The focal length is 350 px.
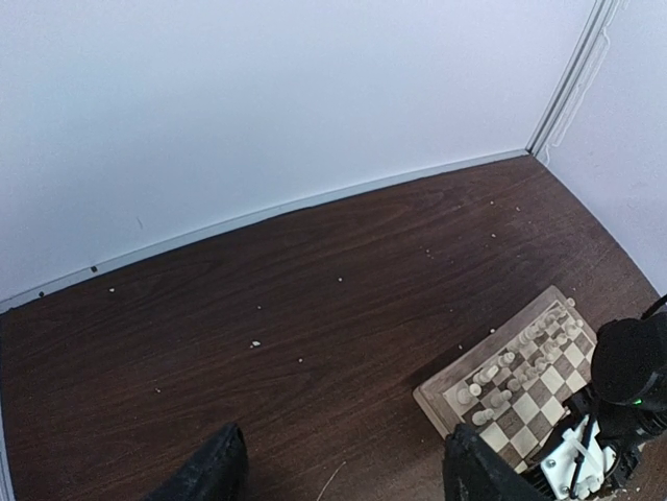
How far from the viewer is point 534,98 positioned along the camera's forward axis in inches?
25.30

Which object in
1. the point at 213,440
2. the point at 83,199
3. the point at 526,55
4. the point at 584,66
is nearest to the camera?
the point at 213,440

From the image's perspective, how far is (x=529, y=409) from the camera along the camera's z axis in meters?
0.35

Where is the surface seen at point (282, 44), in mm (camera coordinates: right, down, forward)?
(-68, -245, 343)

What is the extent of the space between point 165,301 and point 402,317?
30.2cm

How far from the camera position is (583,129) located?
25.87 inches

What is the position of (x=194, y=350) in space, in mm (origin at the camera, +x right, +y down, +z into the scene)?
(-171, 102, 373)

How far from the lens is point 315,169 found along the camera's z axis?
1.719 feet

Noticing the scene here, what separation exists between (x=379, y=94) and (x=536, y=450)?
0.51 metres

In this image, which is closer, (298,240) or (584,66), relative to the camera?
(298,240)

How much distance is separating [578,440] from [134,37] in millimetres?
540

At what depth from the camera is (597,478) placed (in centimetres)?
19.6

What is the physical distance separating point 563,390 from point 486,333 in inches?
5.23

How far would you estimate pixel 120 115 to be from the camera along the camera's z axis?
0.31 meters

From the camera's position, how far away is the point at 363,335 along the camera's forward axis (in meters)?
0.41

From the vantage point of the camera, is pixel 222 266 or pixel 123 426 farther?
pixel 222 266

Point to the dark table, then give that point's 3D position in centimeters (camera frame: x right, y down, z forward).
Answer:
(255, 343), at (-10.0, 9.5, 39.0)

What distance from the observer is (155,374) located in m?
0.35
